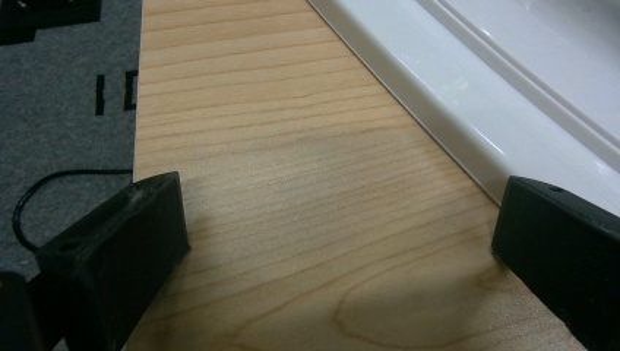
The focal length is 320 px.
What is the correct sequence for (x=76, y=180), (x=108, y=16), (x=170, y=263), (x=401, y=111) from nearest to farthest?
1. (x=170, y=263)
2. (x=401, y=111)
3. (x=76, y=180)
4. (x=108, y=16)

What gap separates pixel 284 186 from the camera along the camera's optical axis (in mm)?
107

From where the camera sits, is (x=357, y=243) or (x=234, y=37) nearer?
(x=357, y=243)

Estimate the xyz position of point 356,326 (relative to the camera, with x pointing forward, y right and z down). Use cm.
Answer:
(8.9, 1.3, 4.3)

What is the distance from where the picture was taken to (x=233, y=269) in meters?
0.096

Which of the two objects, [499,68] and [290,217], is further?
[499,68]

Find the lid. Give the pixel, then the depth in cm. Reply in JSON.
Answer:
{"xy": [513, 95], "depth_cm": 11.7}

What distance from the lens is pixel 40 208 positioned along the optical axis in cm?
79.9

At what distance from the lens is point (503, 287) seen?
0.094m

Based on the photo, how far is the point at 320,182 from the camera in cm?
10.8

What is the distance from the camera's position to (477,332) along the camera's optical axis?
0.291ft

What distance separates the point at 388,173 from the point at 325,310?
49 mm

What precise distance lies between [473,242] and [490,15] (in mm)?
106

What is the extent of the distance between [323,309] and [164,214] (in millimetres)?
51

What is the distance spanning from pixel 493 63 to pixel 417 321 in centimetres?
10.4

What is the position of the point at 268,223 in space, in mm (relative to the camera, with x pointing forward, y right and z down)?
(102, -13, 15)

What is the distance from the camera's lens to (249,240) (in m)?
0.100

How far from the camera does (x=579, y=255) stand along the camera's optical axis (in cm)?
6.3
